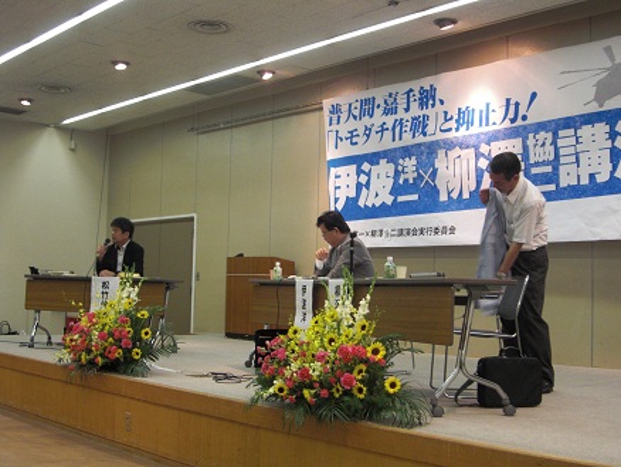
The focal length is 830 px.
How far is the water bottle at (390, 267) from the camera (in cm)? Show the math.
Edges: (390, 256), (390, 278)
Actual size ≈ 13.8 cm
Apparent size = 278 − 256 = 22 px
Distance from the camera = focal length × actual size / apparent size = 830 × 13.8 / 22 = 520.6 cm
